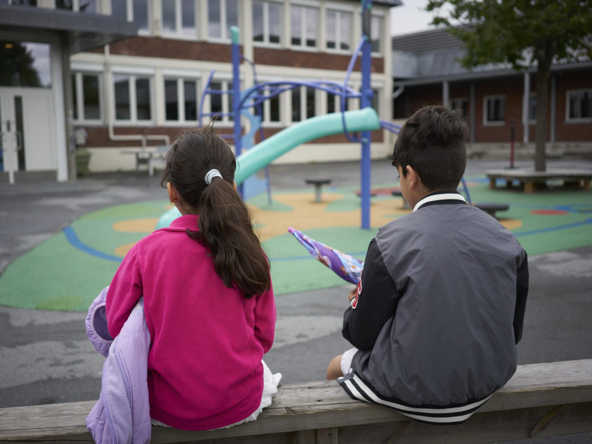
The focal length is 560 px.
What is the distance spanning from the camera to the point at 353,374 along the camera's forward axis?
1948mm

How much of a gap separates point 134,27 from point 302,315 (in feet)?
42.7

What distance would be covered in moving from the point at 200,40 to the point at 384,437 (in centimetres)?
2214

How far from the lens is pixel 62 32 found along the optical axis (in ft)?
50.9

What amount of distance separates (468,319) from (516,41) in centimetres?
1223

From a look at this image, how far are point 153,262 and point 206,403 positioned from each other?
0.44 meters

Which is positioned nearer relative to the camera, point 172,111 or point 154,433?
point 154,433

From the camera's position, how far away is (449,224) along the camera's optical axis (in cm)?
168

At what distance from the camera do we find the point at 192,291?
5.29 feet

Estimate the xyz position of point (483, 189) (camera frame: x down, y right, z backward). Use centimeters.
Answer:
(-79, 452, -1364)

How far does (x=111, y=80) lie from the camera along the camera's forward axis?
20214 millimetres

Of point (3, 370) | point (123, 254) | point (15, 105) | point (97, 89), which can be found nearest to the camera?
point (3, 370)

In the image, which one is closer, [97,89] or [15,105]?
[15,105]

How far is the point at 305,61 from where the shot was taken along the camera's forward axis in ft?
83.2

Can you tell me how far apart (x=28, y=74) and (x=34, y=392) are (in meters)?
14.9

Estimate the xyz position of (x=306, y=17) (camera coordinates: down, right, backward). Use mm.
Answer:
(-9190, 489, -25352)

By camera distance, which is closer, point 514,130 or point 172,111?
point 172,111

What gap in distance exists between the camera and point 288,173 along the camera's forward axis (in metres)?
19.8

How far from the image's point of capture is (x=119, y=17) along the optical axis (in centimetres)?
1456

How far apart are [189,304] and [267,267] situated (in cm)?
27

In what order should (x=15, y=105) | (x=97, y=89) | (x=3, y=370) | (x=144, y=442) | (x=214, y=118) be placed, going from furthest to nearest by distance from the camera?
(x=97, y=89) → (x=15, y=105) → (x=3, y=370) → (x=214, y=118) → (x=144, y=442)

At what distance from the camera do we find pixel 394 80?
30366mm

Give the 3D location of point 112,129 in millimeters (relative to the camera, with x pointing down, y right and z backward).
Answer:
(-3375, -6684, -20448)
